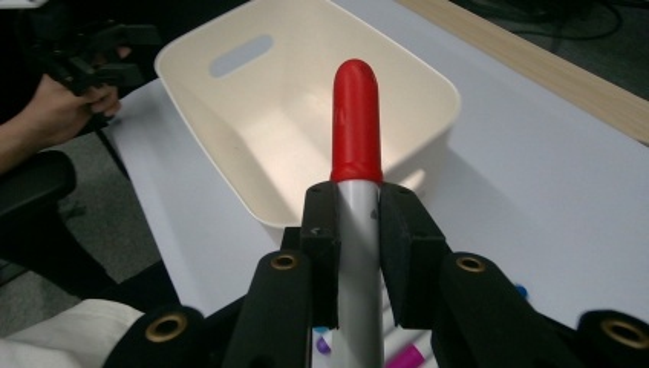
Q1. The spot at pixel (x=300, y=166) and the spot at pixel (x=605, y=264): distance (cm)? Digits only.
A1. 32.1

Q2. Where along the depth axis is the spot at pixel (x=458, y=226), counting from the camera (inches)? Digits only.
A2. 13.6

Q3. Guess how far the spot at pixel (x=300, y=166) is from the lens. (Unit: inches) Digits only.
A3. 16.1

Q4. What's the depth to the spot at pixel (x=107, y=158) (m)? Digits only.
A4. 1.463

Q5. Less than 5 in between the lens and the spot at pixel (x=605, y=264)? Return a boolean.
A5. false

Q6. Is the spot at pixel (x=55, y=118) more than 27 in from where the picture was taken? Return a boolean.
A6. false

